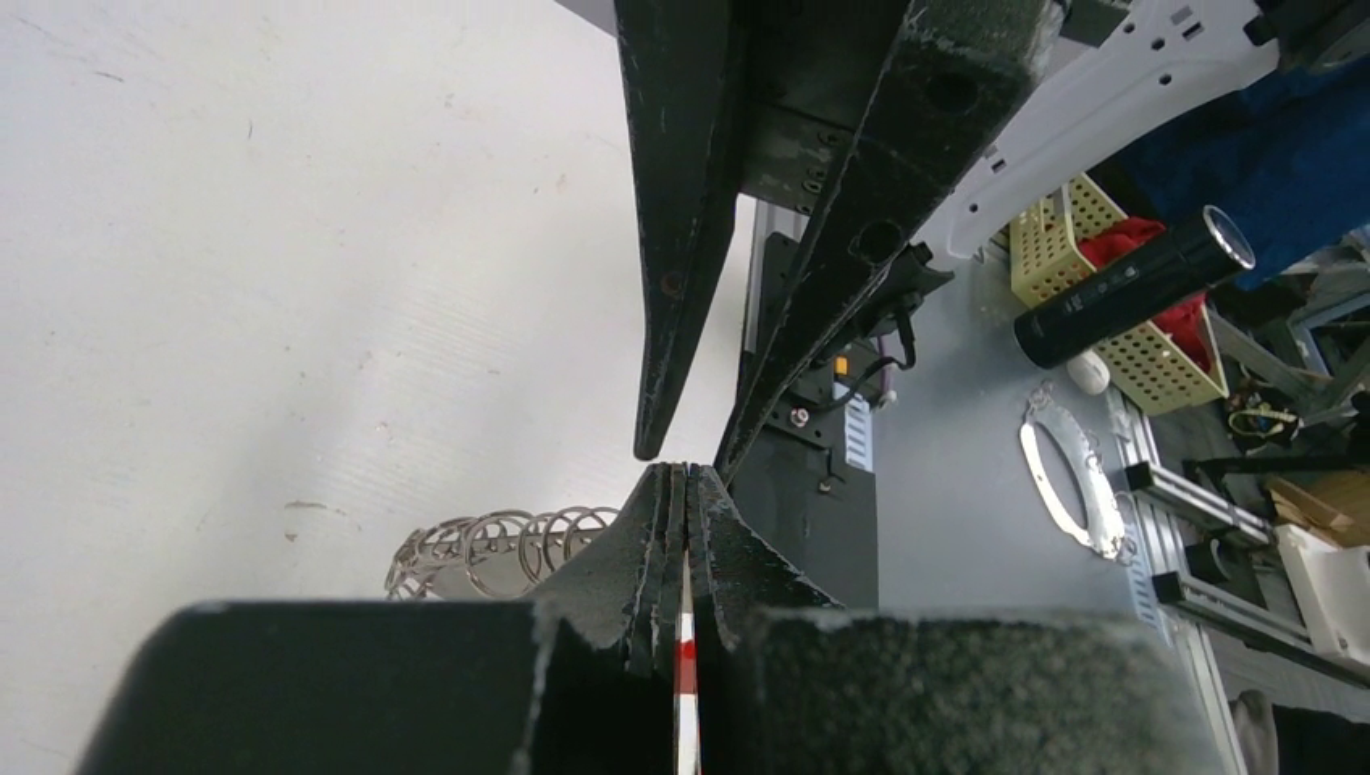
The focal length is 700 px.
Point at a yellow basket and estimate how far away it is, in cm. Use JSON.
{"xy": [1157, 375], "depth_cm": 82.9}
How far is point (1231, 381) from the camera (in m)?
3.50
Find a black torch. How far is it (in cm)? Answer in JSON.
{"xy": [1191, 257], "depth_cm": 64.3}
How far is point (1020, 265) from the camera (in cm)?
81.6
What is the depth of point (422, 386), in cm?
39.6
